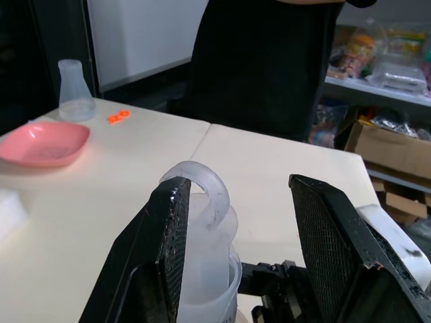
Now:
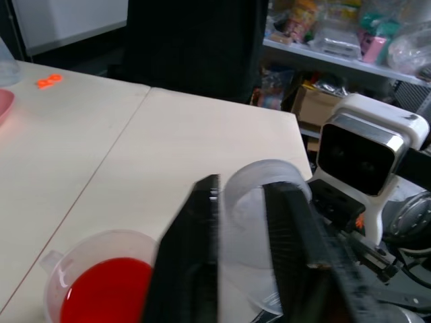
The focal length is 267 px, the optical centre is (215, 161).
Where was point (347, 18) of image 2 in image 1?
[409, 52]
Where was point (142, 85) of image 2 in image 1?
[203, 122]
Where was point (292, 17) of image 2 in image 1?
[348, 52]
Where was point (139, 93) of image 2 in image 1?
[200, 129]
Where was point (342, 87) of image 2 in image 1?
[404, 124]
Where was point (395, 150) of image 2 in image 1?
out of view
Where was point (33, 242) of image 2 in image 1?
hidden
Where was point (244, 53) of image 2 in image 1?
[306, 91]
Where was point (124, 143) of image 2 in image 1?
hidden
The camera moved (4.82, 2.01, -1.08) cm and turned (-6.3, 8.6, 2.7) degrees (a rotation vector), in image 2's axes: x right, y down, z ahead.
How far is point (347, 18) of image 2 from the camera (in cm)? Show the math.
Same point in image 1: (409, 52)
Lens distortion: small
Without the rotation = (409, 52) rotated by (6.3, -8.6, -2.7) degrees = (356, 20)
Disparity in x = 356 - 347 = 9 px, too small to triangulate
Estimated depth ≈ 147.6 cm
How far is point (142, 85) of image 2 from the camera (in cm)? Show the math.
Same point in image 1: (203, 122)
Lens distortion: small
Without the rotation = (203, 122) rotated by (6.3, -8.6, -2.7) degrees = (159, 92)
Disparity in x = 159 - 142 = 17 px
Pixels from centre = 159 - 215 = -56 px
Depth = (focal length · move right - pixels from centre · move ahead) / disparity = (267 · 4.82 - (-56) · (-1.08)) / 17 = (1286.94 - 60.48) / 17 = 1226.46 / 17 = 72.1 cm
